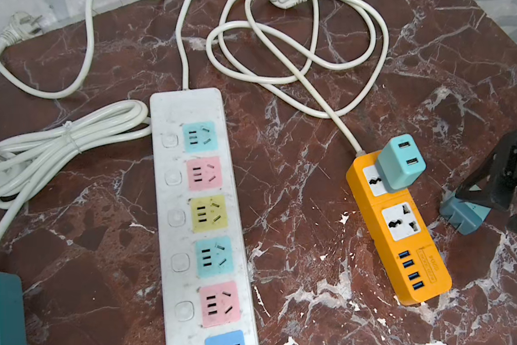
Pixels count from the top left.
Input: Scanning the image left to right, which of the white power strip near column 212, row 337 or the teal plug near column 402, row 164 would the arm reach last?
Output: the teal plug
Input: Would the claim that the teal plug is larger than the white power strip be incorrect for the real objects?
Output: yes
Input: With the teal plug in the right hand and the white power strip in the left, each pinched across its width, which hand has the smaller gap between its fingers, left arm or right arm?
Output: right arm
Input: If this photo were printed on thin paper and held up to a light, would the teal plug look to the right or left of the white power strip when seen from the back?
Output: left
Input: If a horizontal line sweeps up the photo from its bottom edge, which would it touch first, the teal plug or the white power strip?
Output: the white power strip
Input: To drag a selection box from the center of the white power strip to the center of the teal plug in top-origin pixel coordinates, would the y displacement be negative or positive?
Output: negative
